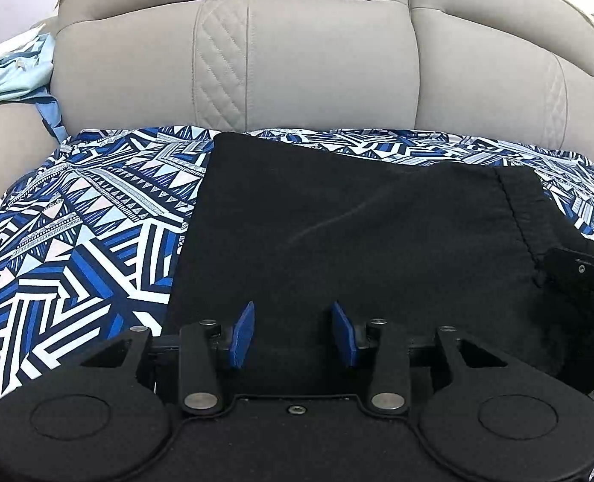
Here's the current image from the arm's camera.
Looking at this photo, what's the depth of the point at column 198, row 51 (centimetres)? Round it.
40 centimetres

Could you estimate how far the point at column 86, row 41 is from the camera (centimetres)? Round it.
39 centimetres

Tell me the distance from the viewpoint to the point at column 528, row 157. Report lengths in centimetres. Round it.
42 centimetres

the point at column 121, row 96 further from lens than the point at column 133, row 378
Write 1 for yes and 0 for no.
1

